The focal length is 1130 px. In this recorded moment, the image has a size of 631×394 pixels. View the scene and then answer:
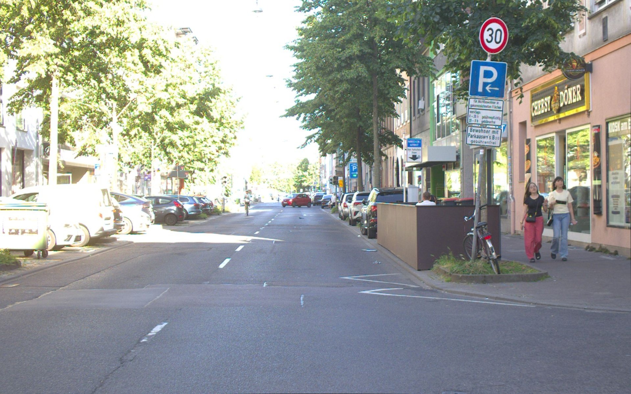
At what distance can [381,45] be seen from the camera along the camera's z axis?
47.1 m

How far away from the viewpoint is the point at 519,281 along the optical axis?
18.3m

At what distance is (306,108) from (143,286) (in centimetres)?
4016

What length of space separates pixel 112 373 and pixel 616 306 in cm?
834

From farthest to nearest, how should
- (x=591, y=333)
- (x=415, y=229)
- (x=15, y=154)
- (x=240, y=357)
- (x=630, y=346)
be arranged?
(x=15, y=154) > (x=415, y=229) > (x=591, y=333) > (x=630, y=346) > (x=240, y=357)

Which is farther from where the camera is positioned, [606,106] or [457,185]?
[457,185]

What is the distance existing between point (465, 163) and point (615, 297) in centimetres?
2890

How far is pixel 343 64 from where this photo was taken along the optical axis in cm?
4531

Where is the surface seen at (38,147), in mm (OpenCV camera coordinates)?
(-12786, -2114, 52408)

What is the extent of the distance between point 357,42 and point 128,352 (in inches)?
1396

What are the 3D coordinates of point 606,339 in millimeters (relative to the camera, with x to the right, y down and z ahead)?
(3156, 1569, 12123)

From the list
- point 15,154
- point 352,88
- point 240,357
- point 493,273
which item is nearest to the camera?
point 240,357

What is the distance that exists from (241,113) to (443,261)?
5738cm

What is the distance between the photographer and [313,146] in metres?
59.0

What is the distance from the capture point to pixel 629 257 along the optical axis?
23.3 m

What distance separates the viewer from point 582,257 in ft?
81.6

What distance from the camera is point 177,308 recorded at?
15320 mm

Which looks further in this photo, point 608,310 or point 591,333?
point 608,310

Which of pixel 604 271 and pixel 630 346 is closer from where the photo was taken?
pixel 630 346

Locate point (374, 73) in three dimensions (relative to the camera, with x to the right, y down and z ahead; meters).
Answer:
(2.40, -4.70, 44.61)

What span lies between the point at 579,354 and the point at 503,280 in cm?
736

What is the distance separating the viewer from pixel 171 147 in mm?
60056

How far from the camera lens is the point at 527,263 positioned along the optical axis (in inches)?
934
